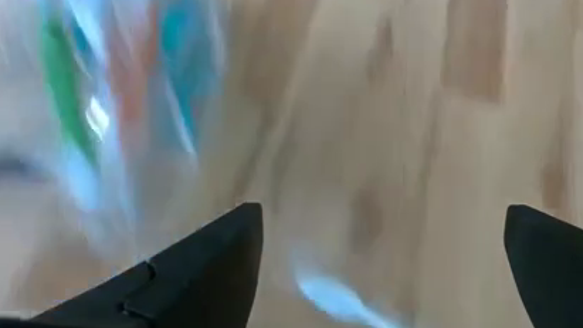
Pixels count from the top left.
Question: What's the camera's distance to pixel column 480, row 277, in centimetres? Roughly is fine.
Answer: 23

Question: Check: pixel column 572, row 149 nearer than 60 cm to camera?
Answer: Yep

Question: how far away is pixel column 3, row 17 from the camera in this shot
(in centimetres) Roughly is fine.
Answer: 30

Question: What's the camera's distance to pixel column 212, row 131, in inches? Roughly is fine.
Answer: 11

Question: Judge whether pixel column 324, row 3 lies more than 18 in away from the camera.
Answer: Nope

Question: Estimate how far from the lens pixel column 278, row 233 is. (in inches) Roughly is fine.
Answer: 10

